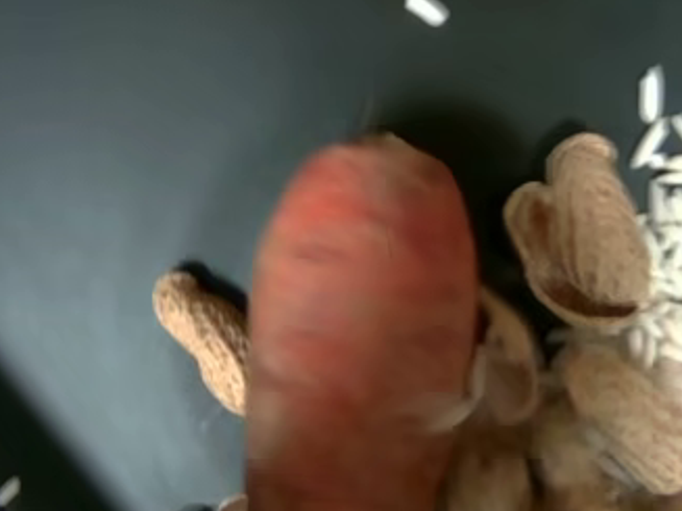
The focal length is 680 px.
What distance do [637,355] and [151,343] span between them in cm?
7.4

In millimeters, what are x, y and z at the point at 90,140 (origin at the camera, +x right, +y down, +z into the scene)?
(-37, -17, 105)

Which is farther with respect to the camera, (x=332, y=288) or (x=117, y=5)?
(x=117, y=5)

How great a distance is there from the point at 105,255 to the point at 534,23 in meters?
0.072

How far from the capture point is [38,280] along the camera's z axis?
0.365 feet

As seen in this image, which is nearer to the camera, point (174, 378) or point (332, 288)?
point (332, 288)

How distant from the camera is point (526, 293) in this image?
96mm

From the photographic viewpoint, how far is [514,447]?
0.092m

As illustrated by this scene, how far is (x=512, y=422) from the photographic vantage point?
9.2 centimetres

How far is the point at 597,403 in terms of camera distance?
90mm

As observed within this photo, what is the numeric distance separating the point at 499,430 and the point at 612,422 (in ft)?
0.051

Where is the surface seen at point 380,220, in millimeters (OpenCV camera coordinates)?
(4, -4, 75)

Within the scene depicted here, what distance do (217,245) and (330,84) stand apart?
29mm

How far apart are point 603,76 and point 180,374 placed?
0.078 meters

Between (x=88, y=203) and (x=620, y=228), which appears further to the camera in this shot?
(x=88, y=203)

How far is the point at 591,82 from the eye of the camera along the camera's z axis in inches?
3.61

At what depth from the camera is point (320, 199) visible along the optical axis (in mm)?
78

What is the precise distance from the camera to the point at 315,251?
75 millimetres

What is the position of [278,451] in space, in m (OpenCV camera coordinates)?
(-0.007, 0.023, 0.078)

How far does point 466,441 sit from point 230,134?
0.056 m

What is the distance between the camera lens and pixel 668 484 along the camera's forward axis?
8.9 centimetres
